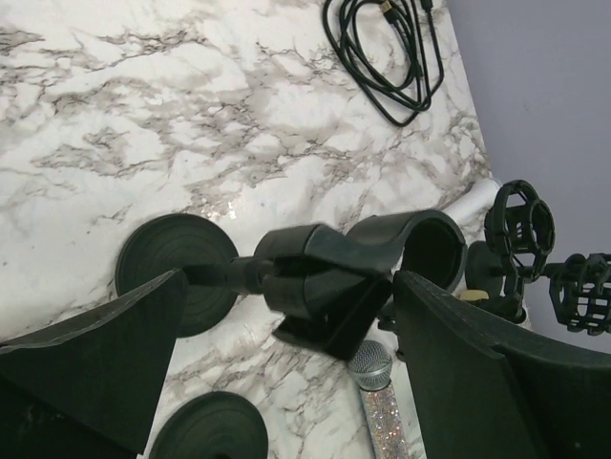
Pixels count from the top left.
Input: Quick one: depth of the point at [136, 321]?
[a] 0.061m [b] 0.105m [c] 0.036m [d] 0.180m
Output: [b] 0.105m
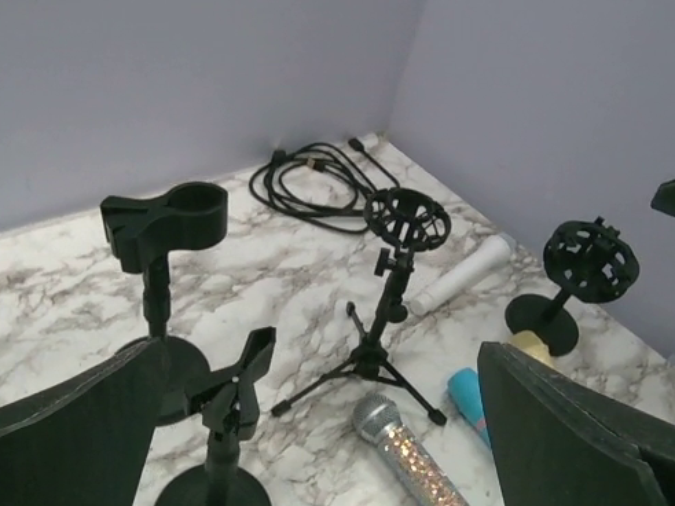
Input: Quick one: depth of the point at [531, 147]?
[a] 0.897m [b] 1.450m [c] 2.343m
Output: [a] 0.897m
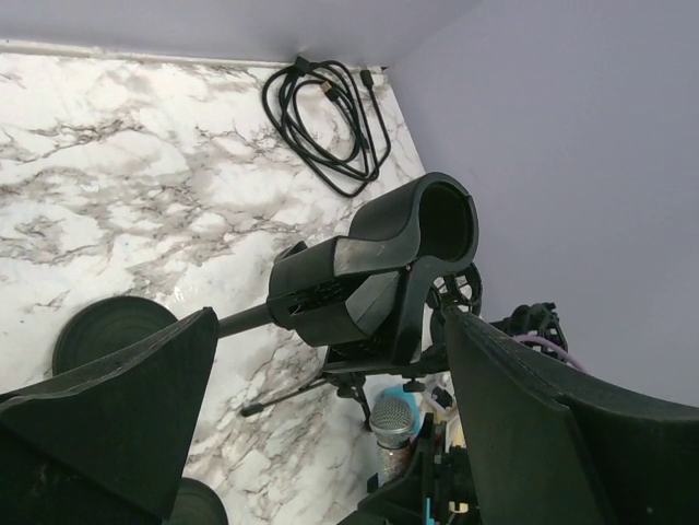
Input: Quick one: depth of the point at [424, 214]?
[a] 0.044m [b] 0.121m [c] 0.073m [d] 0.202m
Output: [d] 0.202m
